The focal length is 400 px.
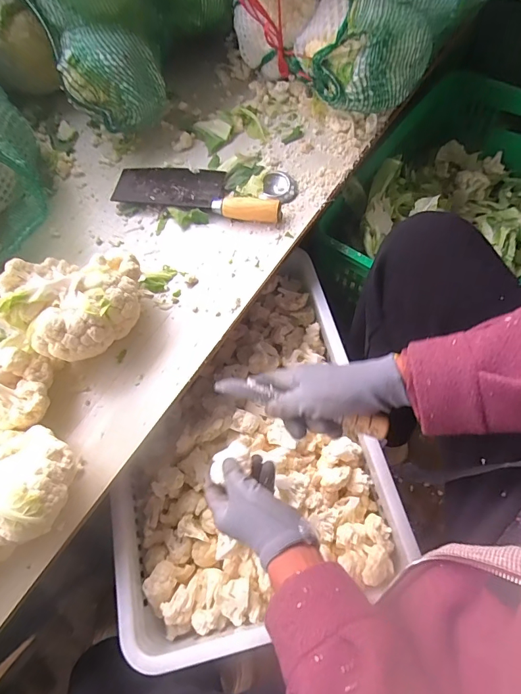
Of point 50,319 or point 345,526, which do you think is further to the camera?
point 345,526

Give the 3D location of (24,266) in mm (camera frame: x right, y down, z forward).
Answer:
(-297, -101, 507)

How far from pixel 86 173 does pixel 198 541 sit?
61.0 cm

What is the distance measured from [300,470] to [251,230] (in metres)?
0.357

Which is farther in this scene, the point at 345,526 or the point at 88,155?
the point at 88,155

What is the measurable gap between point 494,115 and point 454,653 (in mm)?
943

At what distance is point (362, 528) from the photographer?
52.6 centimetres

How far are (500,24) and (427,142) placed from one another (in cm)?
31.4

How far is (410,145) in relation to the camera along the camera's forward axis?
92.8 cm

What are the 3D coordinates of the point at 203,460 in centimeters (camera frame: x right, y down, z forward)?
(-8.0, 15.9, 56.7)

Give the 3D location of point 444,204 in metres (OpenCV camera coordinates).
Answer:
(0.379, -0.294, 0.833)

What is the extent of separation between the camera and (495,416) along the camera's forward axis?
346mm

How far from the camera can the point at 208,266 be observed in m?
0.584

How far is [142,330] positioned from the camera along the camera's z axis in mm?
544

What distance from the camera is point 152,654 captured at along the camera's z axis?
0.452m

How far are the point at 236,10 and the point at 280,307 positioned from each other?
497mm

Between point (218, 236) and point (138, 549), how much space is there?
0.452 metres

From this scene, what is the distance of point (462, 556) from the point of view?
311mm

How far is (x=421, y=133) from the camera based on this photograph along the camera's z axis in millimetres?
898

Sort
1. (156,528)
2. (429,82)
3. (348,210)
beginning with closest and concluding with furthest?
(156,528), (348,210), (429,82)

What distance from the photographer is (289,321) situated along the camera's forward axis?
0.668 m

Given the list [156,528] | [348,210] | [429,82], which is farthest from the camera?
[429,82]

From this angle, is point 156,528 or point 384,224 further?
point 384,224
